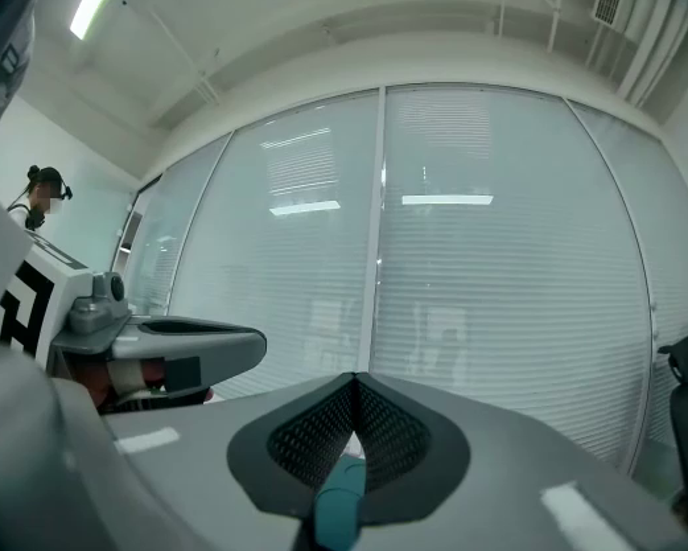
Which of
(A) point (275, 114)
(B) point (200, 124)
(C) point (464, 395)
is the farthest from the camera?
(B) point (200, 124)

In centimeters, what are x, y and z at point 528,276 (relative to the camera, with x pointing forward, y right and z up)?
(43.2, 52.2, -0.2)

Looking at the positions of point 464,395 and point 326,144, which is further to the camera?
point 326,144

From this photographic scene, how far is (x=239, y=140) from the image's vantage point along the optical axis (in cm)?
111.8

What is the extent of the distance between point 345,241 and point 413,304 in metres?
0.30

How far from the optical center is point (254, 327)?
0.67 m

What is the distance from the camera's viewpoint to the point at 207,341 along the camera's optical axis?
0.317ft

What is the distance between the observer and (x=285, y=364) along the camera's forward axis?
600 millimetres

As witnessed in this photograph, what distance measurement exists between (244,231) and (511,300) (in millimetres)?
1001

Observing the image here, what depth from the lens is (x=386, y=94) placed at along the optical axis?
821 millimetres

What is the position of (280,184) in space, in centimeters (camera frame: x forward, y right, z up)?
(83.2, -28.5, 40.4)

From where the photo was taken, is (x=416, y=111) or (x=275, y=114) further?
(x=275, y=114)

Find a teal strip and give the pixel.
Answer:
(334,506)

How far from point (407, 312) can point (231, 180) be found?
112.0 centimetres

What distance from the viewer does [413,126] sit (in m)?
0.70

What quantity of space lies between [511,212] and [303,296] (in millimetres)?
728

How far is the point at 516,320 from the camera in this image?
0.42m

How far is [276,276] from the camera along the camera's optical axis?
69.9 centimetres
